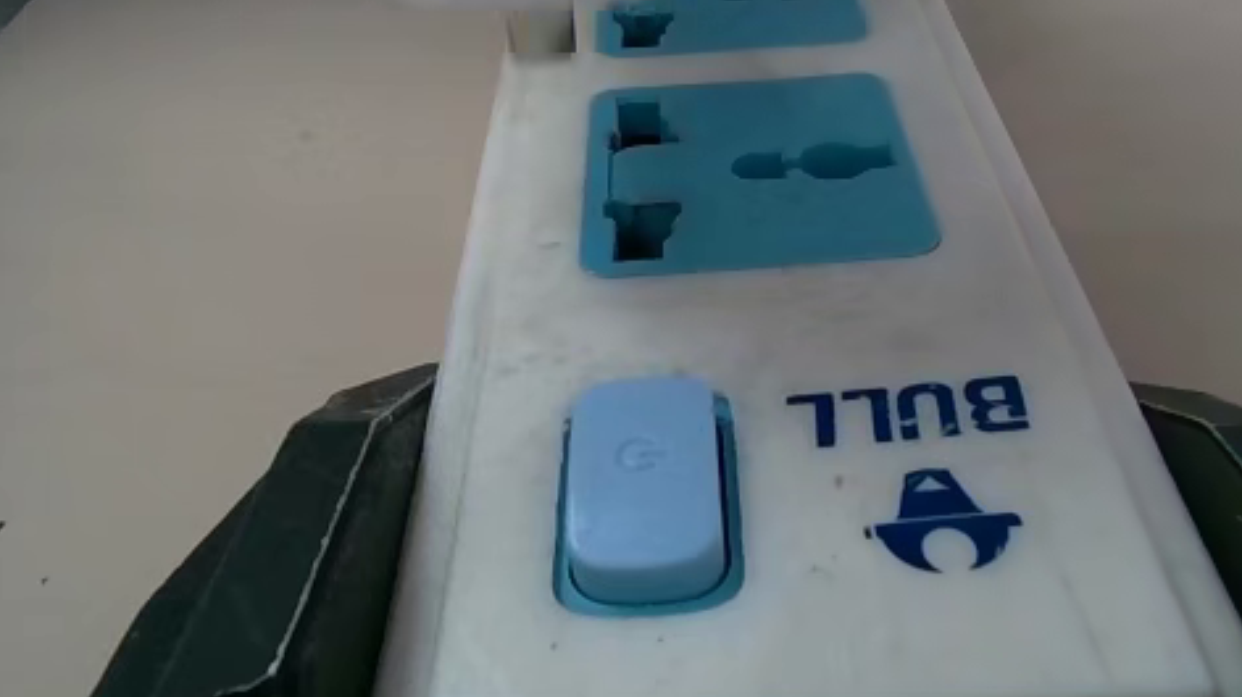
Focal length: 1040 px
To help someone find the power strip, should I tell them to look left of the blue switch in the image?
No
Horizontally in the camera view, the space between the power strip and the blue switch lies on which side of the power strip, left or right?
Left
